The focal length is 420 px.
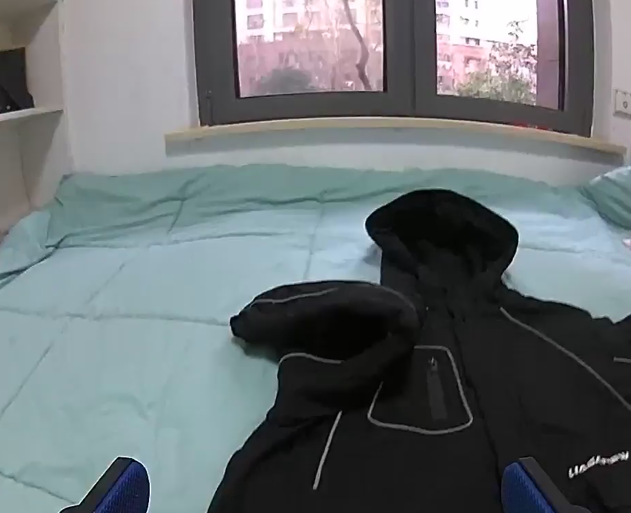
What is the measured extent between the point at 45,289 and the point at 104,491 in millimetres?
811

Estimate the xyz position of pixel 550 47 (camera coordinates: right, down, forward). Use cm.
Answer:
(76.5, -75.1, 115.9)

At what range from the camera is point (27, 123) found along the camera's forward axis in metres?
1.083

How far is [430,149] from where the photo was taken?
1161mm

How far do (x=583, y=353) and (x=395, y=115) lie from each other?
0.920 m

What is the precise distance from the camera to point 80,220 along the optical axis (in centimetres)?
102.6

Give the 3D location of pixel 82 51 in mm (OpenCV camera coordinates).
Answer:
(-705, -664, 1058)

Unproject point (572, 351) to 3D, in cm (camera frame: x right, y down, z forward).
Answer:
(35.8, 11.8, 50.3)

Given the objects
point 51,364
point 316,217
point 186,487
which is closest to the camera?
point 186,487

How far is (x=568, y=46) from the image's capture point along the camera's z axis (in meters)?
1.124

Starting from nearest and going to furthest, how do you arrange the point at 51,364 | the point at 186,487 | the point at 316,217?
the point at 186,487 → the point at 51,364 → the point at 316,217

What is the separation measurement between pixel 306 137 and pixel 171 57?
18.31 inches

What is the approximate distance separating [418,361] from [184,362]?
30.3cm

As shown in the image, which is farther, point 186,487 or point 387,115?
point 387,115

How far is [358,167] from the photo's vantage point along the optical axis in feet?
3.866

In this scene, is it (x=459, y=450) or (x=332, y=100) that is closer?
(x=459, y=450)

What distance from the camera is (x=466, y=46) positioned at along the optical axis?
1159 millimetres

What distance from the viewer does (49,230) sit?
0.946 metres

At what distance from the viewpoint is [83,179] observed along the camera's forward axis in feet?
3.681

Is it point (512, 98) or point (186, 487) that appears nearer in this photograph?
point (186, 487)

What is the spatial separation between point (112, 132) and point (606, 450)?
1346 millimetres

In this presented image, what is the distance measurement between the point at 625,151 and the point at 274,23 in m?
1.169

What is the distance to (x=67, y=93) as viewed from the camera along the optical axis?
1095 mm
